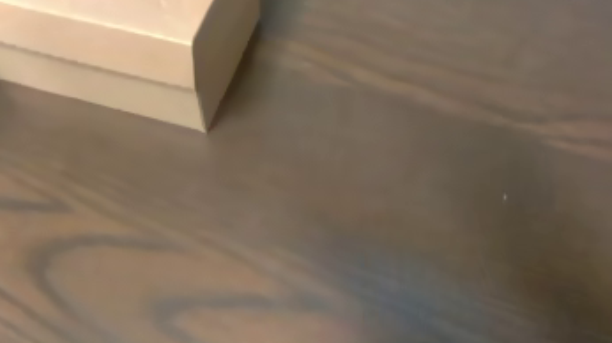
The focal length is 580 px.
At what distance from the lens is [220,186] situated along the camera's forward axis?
1.367 feet

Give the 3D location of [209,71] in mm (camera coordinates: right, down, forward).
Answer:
(-70, -71, 406)

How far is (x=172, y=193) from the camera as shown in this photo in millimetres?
411

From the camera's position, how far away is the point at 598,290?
0.388 metres

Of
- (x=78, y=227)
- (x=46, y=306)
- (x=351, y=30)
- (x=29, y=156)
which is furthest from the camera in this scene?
(x=351, y=30)

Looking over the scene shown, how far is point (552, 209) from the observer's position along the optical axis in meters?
0.419

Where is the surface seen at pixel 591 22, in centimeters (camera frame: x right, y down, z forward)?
(24.1, -12.7, 52.1)

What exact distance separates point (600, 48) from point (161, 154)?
1.214ft

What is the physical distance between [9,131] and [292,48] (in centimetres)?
24.2

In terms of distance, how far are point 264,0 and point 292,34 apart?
0.161 ft

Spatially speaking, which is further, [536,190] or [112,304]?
[536,190]

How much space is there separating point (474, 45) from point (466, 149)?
109 millimetres

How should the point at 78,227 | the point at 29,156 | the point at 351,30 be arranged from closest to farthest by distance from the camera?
the point at 78,227 < the point at 29,156 < the point at 351,30

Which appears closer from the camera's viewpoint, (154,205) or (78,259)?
(78,259)

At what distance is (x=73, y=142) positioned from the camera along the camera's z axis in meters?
0.431

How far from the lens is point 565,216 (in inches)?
16.41

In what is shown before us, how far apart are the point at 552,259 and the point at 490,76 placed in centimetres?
15.9

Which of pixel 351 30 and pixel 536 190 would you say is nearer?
pixel 536 190

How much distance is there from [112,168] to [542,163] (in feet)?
1.042

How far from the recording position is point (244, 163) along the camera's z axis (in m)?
0.428

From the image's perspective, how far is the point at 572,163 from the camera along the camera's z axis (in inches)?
17.37

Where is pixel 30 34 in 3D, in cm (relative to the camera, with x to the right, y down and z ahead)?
(-19.4, -9.7, 38.7)

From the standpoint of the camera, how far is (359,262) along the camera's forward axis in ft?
1.281
